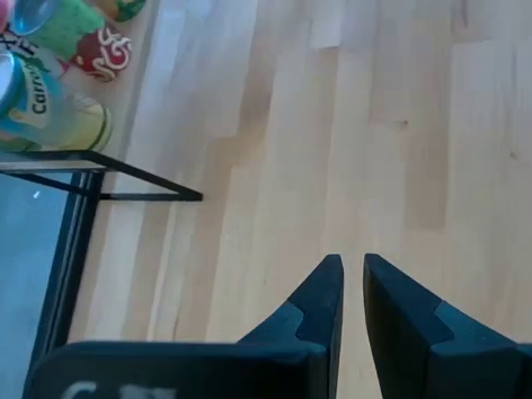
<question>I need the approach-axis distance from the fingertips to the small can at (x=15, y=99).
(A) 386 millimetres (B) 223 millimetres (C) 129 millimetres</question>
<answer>(B) 223 millimetres</answer>
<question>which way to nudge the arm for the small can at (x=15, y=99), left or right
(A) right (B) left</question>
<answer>(B) left</answer>
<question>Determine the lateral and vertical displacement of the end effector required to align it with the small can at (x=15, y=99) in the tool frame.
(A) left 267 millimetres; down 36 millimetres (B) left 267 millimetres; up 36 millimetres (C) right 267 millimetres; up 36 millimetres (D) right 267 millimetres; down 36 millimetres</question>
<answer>(B) left 267 millimetres; up 36 millimetres</answer>
